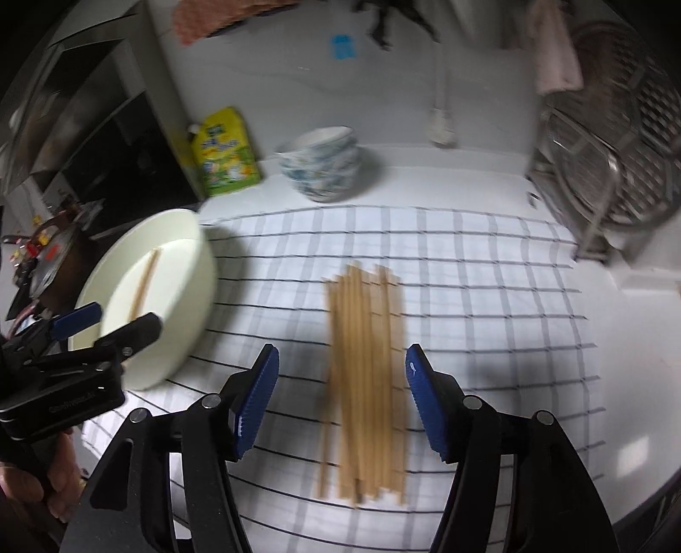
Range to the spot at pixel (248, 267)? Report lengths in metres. 0.345 m
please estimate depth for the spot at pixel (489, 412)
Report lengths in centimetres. 6.7 cm
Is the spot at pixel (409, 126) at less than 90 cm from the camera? yes
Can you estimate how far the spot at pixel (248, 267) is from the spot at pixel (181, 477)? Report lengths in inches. 11.2 in
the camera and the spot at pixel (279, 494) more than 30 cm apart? no
